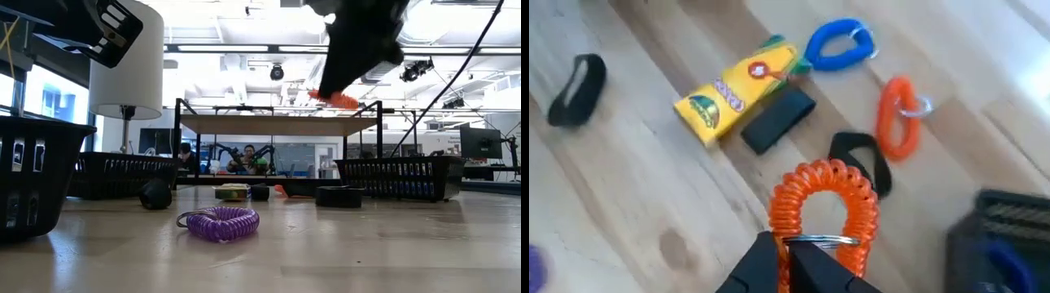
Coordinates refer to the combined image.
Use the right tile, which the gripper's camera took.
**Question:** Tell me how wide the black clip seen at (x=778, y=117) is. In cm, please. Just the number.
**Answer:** 2.2

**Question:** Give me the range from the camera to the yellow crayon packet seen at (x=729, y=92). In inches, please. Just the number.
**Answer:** 9.1

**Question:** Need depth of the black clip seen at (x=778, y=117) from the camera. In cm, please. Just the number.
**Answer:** 23.0

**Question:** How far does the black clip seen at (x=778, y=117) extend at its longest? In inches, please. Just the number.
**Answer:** 2.2

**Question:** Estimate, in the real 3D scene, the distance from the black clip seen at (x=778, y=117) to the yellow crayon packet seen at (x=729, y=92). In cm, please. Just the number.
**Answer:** 3.8

